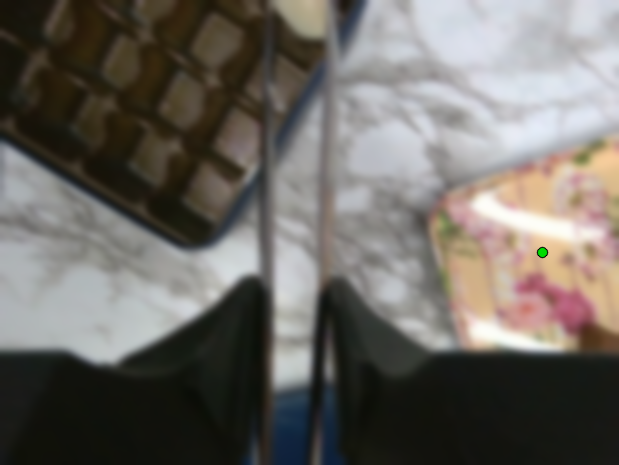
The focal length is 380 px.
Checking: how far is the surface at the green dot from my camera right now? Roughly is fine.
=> 266 millimetres
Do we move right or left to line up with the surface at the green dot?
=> right
